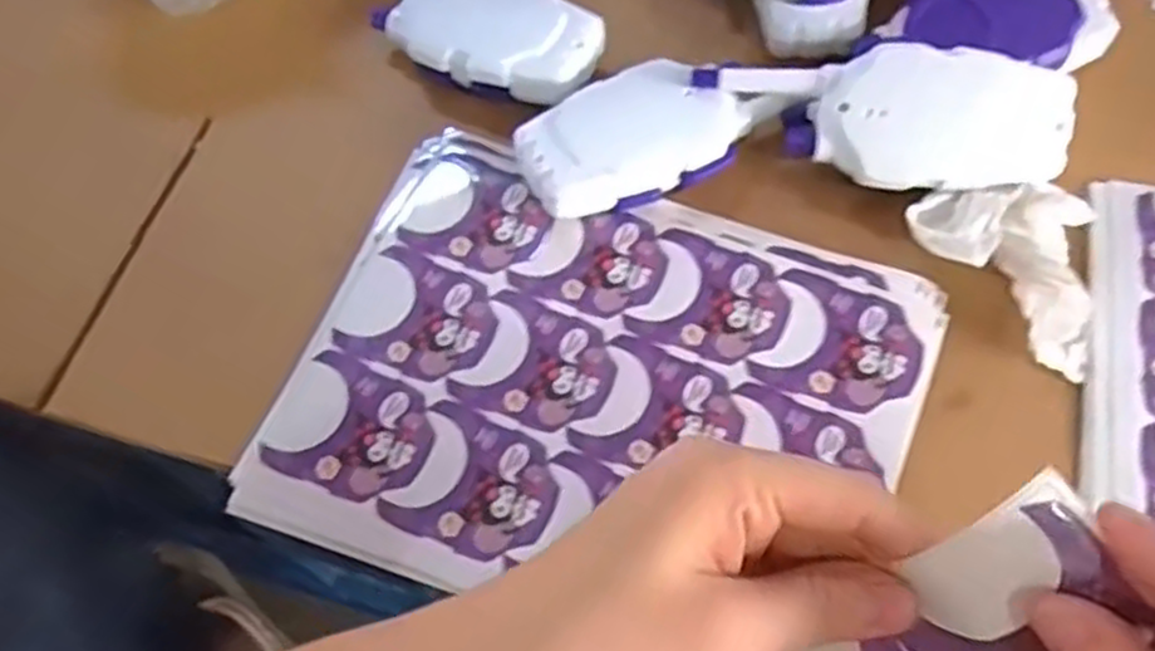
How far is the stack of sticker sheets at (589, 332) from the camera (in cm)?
39.6
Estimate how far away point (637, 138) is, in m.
0.418
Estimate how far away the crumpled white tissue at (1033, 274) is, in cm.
39.8
